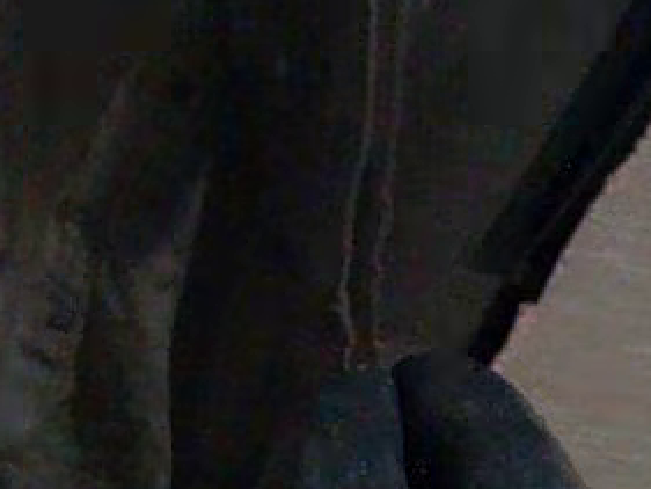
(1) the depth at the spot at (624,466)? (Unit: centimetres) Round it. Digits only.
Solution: 22
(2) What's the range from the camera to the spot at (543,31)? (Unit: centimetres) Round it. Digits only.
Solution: 15
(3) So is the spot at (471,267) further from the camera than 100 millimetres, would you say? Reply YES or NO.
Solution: YES
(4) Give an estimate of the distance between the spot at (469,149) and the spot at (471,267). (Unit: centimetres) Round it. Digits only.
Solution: 3
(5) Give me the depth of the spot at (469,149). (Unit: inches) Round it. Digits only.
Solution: 7
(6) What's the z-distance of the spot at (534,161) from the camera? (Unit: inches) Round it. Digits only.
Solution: 7
